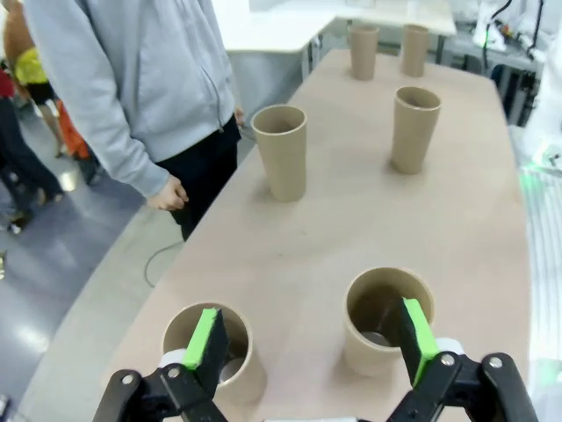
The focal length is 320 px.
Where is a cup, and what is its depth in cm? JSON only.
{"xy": [290, 182], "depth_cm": 54.8}
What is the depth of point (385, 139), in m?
0.683
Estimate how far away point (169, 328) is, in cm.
27.9
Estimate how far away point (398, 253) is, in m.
0.493
